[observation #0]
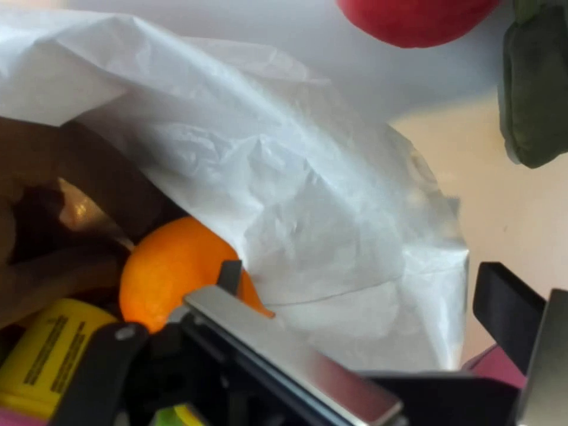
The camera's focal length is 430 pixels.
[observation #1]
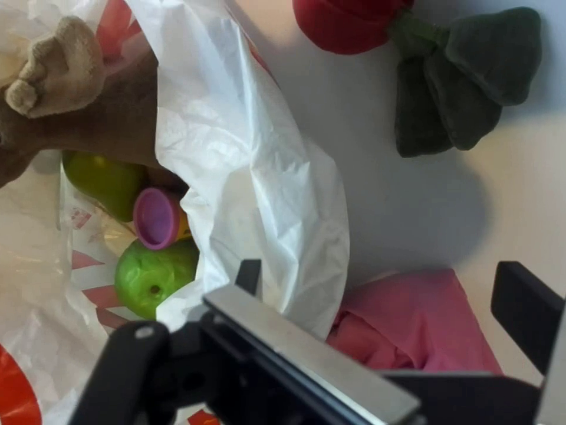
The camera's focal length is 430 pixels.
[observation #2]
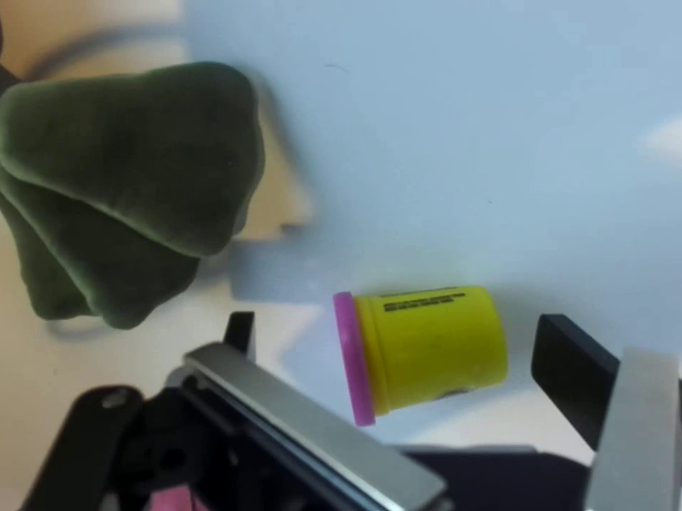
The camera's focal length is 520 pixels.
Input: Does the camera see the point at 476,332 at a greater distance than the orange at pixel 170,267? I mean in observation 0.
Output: yes
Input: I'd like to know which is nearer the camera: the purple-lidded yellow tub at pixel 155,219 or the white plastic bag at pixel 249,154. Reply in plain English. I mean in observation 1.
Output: Looking at the purple-lidded yellow tub at pixel 155,219 and the white plastic bag at pixel 249,154, what sits nearer the lens is the white plastic bag.
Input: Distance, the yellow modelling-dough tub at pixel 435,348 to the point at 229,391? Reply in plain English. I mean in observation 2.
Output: Straight-line distance, the yellow modelling-dough tub at pixel 435,348 to the point at 229,391: 10.5 cm.
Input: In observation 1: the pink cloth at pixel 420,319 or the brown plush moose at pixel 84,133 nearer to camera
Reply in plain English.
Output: In the comparison between the pink cloth at pixel 420,319 and the brown plush moose at pixel 84,133, the closer to the camera is the brown plush moose.
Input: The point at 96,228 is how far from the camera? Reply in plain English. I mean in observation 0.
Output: The estimated depth of the point at 96,228 from the camera is 21.3 cm.
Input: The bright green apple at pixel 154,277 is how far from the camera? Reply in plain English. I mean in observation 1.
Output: Seen from the camera, the bright green apple at pixel 154,277 lies at a depth of 36.4 cm.
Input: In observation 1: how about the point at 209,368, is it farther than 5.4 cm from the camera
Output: yes
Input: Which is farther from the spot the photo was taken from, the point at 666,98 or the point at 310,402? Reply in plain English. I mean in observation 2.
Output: Of the point at 666,98 and the point at 310,402, the one farther from the camera is the point at 666,98.
